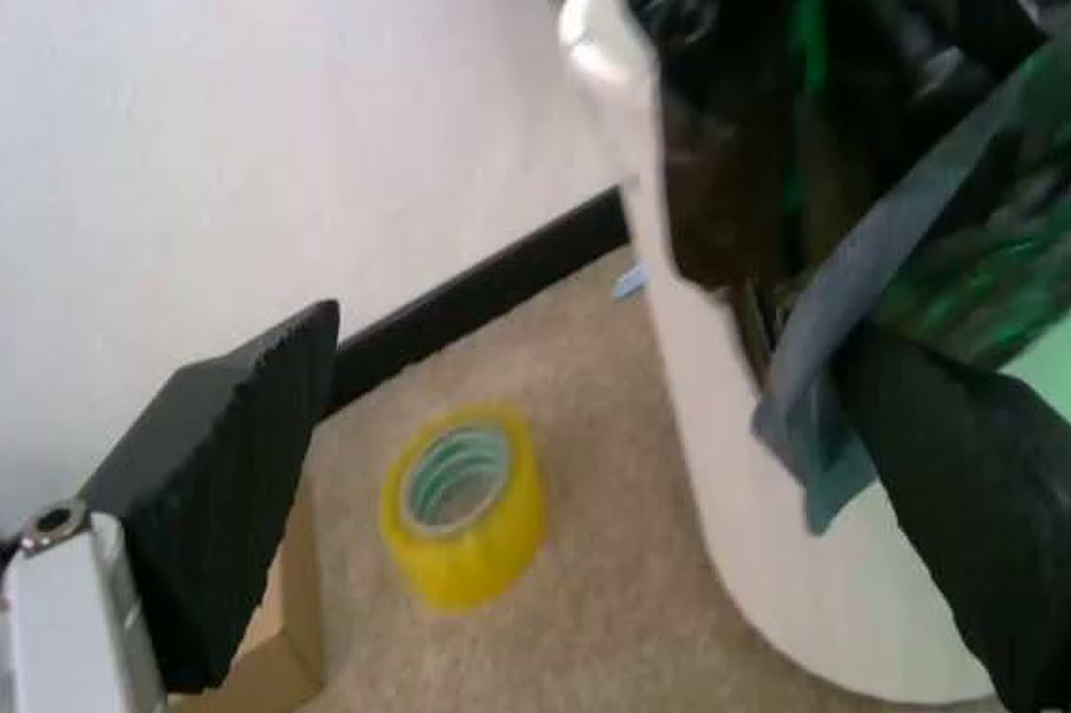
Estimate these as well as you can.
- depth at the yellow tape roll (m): 0.42
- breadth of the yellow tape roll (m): 0.11
